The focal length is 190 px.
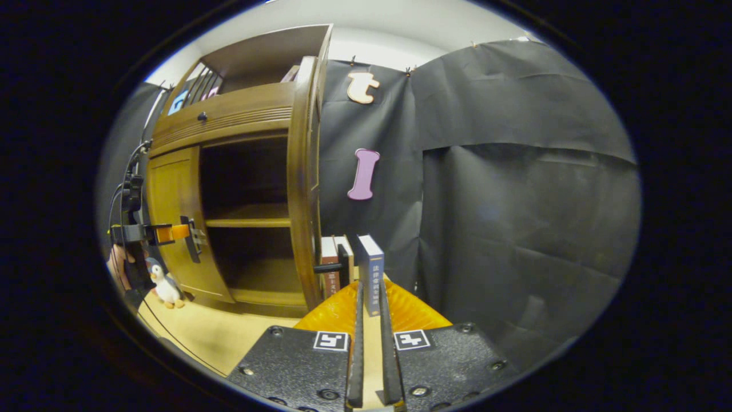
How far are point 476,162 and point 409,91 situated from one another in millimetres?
855

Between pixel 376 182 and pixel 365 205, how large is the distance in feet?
0.569

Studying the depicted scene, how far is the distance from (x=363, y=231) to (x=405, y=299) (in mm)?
1062

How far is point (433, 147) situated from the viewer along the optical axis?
2.982ft

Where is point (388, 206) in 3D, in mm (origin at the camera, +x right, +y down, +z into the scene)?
(132, -27, 1152)

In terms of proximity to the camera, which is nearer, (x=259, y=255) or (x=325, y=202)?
(x=259, y=255)

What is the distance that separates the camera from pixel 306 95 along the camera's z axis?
3.89 inches

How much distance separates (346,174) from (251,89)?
775 millimetres

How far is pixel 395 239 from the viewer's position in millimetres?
1218

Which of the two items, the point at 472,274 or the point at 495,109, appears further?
the point at 472,274

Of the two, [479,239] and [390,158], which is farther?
[390,158]

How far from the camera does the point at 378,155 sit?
1.053 metres

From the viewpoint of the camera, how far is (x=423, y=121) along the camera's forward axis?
3.181 feet

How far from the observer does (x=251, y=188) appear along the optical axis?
63.7cm

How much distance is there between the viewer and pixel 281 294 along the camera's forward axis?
57.4 cm

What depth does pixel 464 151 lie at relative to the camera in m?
0.700

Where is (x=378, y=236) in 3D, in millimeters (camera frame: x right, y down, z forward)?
(74, 193, 1193)
